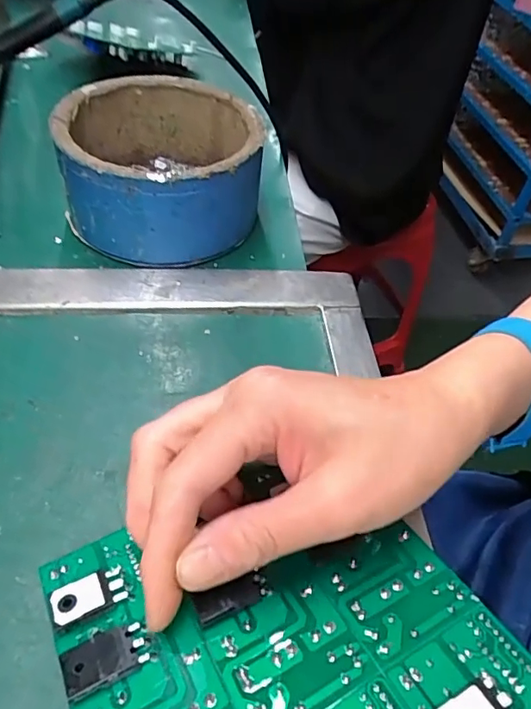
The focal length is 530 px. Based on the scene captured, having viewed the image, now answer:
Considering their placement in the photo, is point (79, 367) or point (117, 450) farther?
point (79, 367)

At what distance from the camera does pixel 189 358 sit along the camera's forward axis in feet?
0.936

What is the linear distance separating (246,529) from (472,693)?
0.081m

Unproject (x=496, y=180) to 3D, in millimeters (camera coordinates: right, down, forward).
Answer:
(676, -509, 1552)

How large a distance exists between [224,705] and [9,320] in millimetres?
221

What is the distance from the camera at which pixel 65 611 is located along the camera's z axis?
18.2cm

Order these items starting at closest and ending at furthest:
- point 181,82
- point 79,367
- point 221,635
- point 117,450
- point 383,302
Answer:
point 221,635, point 117,450, point 79,367, point 181,82, point 383,302

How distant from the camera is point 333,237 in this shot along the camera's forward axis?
809 mm

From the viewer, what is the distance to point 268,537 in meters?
0.173

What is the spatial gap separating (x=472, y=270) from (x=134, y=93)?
138.6 centimetres

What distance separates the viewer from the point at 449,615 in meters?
0.179

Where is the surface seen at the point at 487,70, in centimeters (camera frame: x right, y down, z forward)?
(70.0, -89.5, 166.9)

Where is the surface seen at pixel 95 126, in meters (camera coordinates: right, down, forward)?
(-0.112, -0.149, 0.347)

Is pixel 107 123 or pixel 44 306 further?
pixel 107 123

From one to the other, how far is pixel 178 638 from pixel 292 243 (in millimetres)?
243

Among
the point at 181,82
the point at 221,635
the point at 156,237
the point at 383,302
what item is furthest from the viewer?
the point at 383,302

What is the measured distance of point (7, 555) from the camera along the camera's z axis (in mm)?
213

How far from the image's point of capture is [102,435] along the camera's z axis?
25.1 cm

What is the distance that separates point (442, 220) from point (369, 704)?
1.409 meters

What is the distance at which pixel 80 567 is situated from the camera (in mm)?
201

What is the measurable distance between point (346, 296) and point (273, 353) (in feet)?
0.203

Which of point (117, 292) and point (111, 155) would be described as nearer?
point (117, 292)

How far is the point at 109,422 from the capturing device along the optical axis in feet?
0.841
